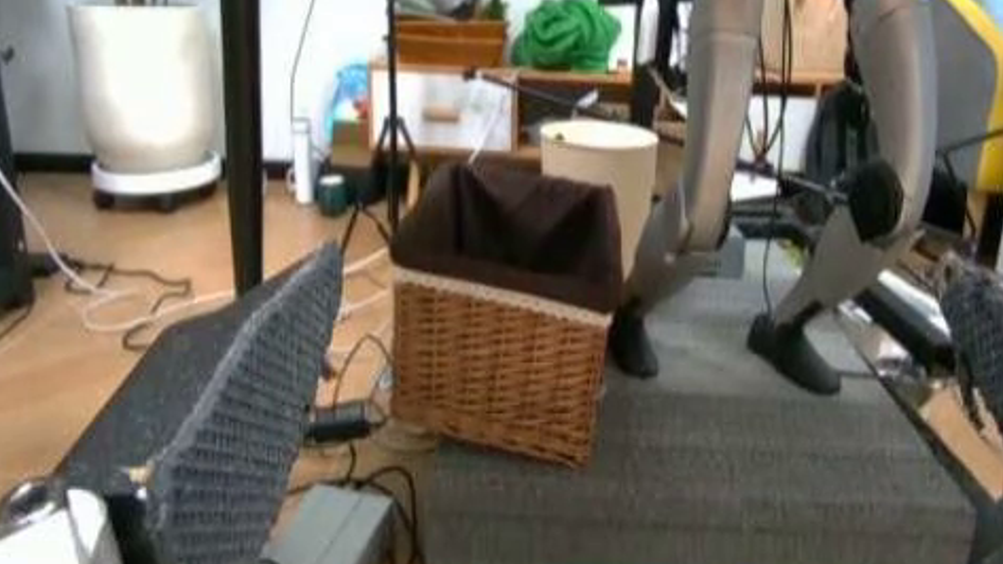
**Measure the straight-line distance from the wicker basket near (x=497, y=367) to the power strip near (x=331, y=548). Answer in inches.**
My estimate is 11.3 inches.

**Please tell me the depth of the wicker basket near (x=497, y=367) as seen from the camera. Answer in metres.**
0.949 metres, roughly.

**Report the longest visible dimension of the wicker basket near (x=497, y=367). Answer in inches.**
Roughly 11.4 inches.

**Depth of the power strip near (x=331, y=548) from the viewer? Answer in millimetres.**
About 920 millimetres from the camera.

